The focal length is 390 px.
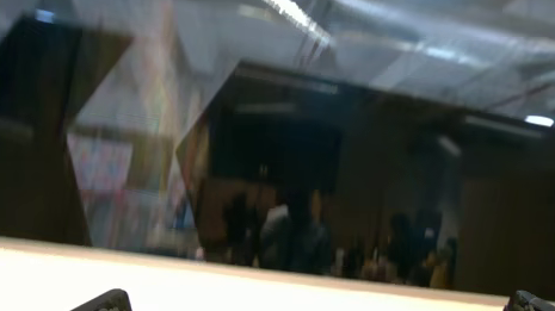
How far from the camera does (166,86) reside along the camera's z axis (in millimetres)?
798

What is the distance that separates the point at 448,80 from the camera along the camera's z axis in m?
0.86

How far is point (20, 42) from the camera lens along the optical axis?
0.78m

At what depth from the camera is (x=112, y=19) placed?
0.80 metres

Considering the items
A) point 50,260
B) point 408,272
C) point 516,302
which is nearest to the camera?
point 516,302

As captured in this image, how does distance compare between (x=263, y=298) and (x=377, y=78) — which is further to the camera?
(x=377, y=78)

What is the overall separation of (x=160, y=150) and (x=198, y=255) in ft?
0.72

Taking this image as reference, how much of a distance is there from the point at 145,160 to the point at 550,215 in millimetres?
921

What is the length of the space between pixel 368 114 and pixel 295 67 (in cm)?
18.6

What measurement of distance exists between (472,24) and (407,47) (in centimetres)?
17.9

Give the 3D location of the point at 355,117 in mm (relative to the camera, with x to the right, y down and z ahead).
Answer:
(169, -82, 832)

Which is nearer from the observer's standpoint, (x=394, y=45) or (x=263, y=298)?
(x=263, y=298)

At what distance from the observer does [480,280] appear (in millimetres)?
825

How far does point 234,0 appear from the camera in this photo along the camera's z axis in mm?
824

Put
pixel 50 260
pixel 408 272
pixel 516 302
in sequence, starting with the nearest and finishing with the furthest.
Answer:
1. pixel 516 302
2. pixel 50 260
3. pixel 408 272

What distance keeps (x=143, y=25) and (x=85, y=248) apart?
0.45 meters

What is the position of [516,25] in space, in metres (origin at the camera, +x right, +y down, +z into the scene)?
(0.579, -0.317, 0.900)

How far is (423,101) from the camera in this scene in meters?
0.85

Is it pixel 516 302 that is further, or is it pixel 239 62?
pixel 239 62

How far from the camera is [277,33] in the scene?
2.722 ft

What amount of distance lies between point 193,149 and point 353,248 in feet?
1.27

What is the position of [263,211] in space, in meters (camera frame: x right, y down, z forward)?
(-0.027, 0.115, 0.793)

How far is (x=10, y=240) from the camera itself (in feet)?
2.44
